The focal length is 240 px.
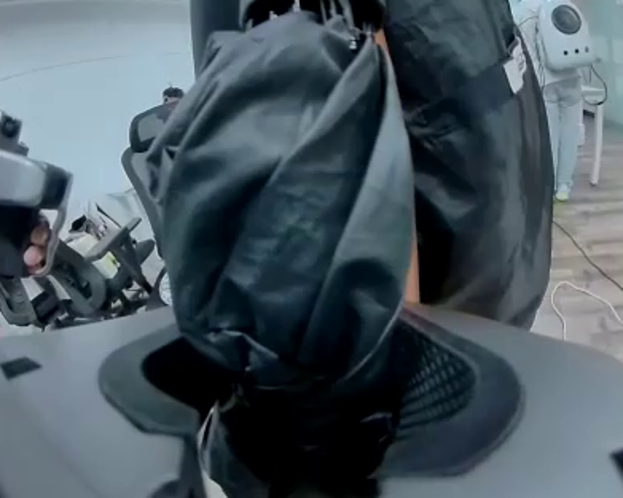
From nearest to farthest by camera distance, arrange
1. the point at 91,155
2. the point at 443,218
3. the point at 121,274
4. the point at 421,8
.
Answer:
1. the point at 421,8
2. the point at 443,218
3. the point at 121,274
4. the point at 91,155

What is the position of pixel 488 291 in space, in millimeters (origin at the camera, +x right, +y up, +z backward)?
(116, -34, -143)

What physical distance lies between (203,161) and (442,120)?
0.328 ft

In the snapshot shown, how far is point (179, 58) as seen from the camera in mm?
2207

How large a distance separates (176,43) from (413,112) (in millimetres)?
3670

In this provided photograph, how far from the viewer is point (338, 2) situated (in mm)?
48

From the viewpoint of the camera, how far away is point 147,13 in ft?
5.375

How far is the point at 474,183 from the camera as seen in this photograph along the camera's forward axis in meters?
0.102

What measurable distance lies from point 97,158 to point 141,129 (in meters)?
1.887

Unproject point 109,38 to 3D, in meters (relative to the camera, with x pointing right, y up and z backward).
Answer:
(-2.270, 2.126, -1.469)

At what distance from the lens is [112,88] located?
1.750 metres

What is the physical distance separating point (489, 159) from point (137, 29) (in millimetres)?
3588

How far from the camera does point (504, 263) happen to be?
12.5 cm

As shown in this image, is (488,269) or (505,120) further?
(488,269)

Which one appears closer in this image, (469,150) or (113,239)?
(469,150)

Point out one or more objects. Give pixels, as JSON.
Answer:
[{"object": "black fabric", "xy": [293, 201]}]

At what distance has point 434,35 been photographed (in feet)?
0.223

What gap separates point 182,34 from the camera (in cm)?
209.1
